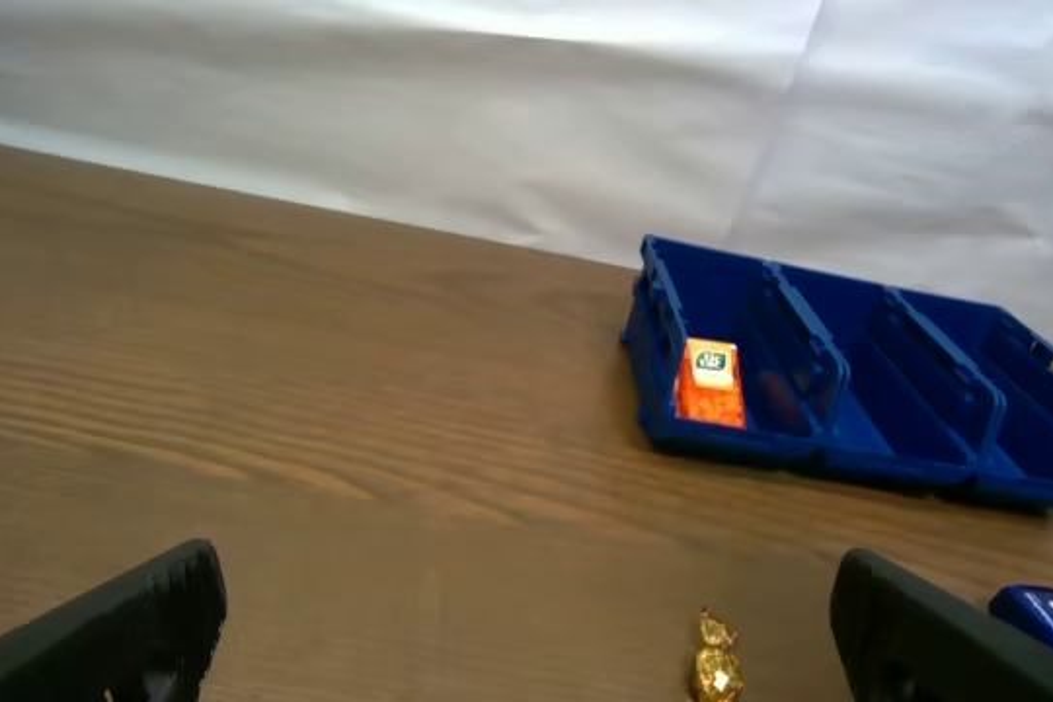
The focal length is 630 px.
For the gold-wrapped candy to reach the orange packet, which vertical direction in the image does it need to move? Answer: up
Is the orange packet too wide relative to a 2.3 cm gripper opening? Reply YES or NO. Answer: YES
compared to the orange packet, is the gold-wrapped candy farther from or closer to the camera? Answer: closer
